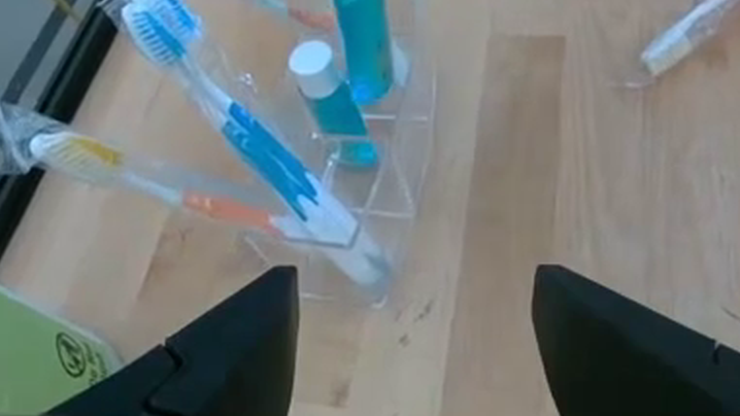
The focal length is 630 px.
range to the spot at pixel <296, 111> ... 41.6 centimetres.
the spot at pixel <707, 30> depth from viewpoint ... 37.8 centimetres.
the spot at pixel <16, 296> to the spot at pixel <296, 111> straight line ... 20.2 centimetres.
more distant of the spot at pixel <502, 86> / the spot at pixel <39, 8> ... The spot at pixel <39, 8>.
